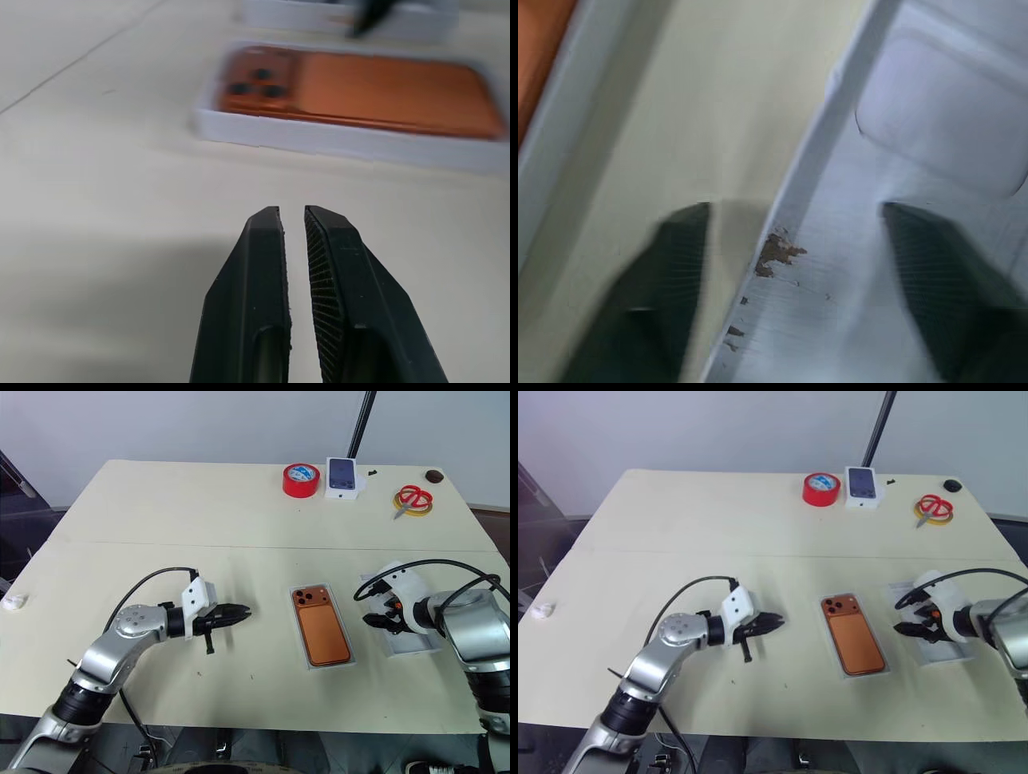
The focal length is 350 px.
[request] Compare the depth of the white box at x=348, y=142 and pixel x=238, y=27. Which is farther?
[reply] Pixel x=238, y=27.
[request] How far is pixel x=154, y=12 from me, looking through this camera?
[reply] Roughly 31.7 cm.
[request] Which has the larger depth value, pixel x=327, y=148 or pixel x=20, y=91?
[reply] Pixel x=20, y=91.
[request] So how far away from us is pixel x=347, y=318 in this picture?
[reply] Roughly 5.9 cm.
